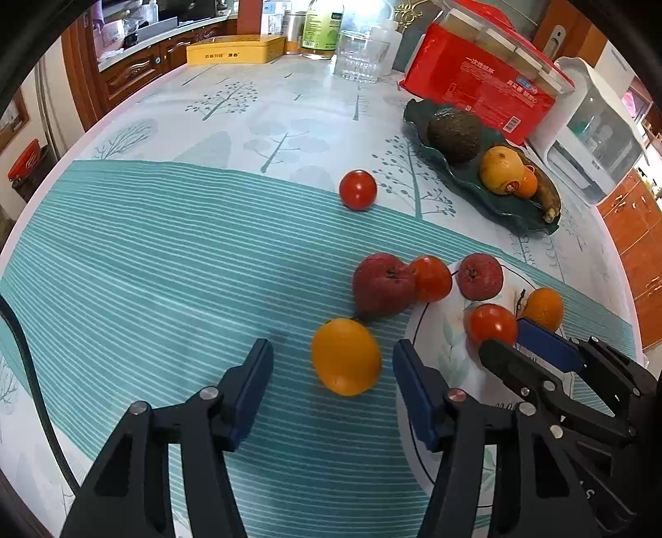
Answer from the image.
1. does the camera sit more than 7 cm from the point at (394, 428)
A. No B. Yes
B
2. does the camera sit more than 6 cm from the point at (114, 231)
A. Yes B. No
A
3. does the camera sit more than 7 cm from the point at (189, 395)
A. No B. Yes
B
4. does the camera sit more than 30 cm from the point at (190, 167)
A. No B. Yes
A
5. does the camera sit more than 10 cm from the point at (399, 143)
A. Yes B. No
A
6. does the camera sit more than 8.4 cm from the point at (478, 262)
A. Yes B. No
A
